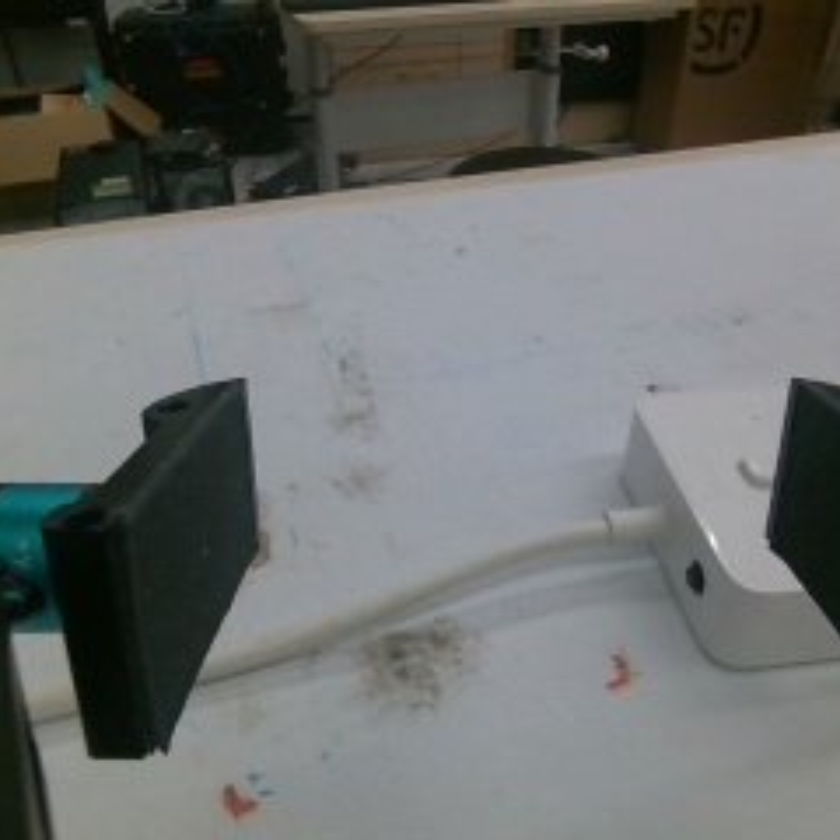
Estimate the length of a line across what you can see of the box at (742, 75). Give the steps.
Actual size ~ 57.6 cm
Edges: (642, 75), (817, 75)
Size in the image = 817 - 642 = 175 px
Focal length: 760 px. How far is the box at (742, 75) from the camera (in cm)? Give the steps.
Depth = focal length * actual size / size in the image = 760 * 57.6 / 175 = 250.1 cm
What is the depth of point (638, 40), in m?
2.609
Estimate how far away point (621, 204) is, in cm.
47.1
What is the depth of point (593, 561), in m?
0.231
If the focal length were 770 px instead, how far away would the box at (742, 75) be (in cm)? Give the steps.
Depth = focal length * actual size / size in the image = 770 * 57.6 / 175 = 253.4 cm
